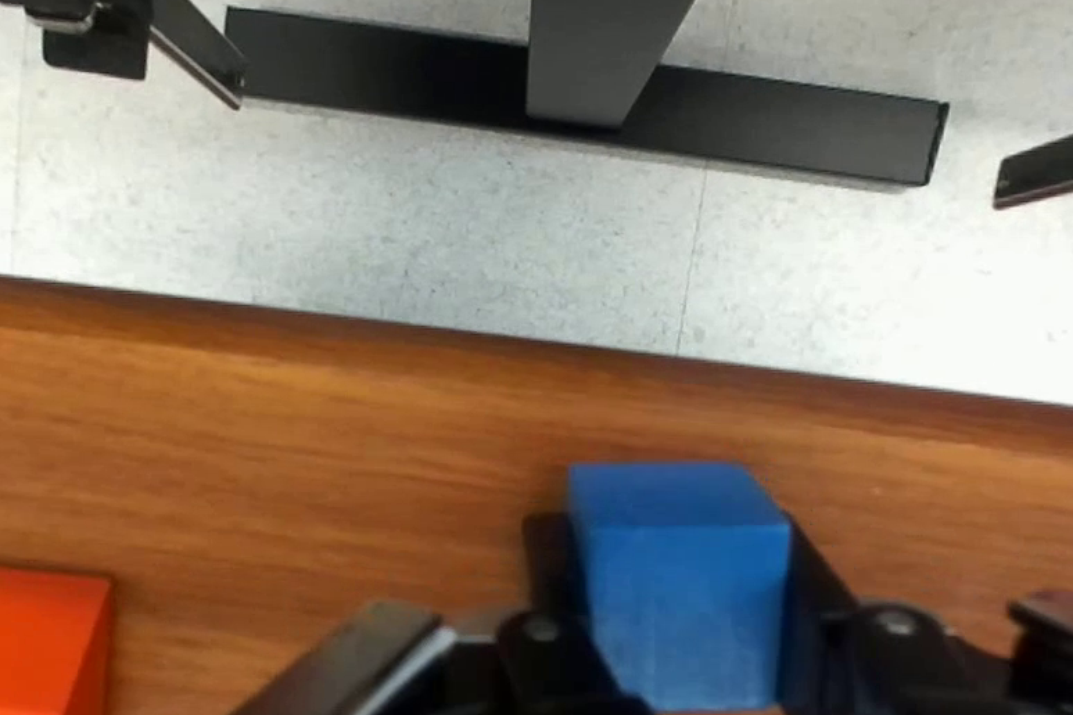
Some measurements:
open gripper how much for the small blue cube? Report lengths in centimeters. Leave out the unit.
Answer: 2.9
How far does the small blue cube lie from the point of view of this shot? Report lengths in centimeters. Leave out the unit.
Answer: 14.3
